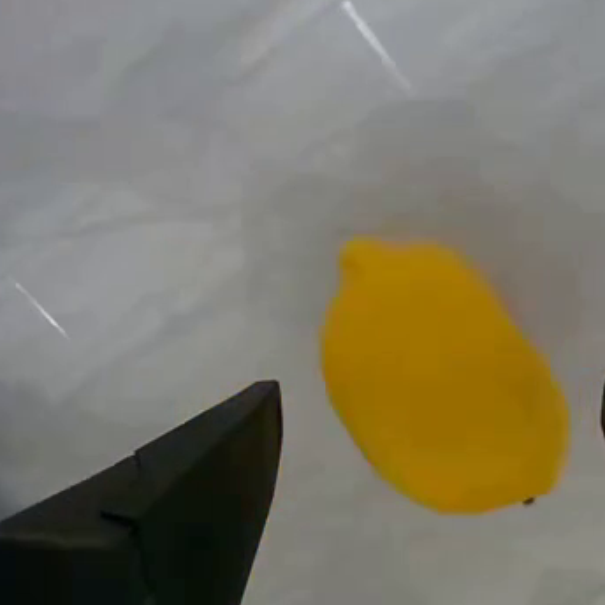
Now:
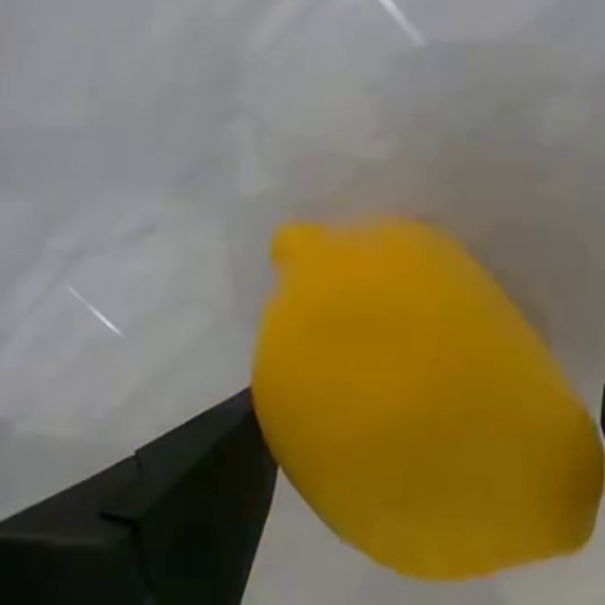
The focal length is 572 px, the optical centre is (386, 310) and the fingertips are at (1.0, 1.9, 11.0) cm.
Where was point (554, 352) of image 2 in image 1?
[538, 348]
